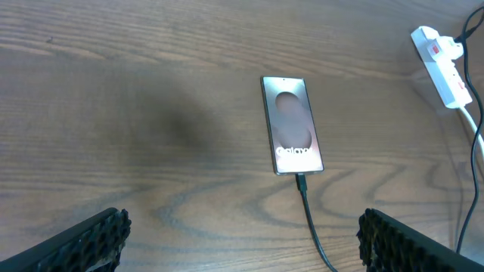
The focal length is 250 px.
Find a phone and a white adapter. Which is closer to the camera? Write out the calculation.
Phone: pixel (293, 138), depth ≈ 37.0 cm
White adapter: pixel (439, 50), depth ≈ 51.5 cm
Compare the depths: 37.0 < 51.5
Closer to the camera: phone
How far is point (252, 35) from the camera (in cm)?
43.4
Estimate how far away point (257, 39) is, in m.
0.435
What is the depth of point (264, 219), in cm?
31.8
